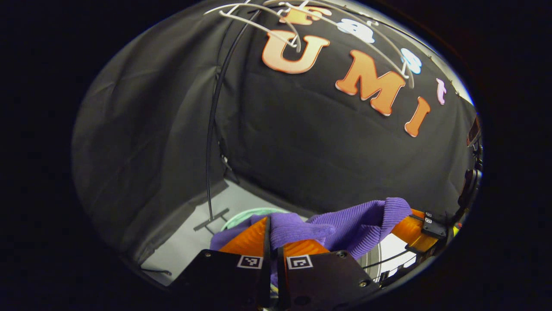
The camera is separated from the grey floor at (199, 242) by 55.5 cm.
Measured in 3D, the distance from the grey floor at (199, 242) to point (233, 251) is 79.7 cm.
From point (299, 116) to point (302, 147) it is 20.0 cm.
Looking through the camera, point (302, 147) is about 76.9 cm away.
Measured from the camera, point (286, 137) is 77.0 cm away.
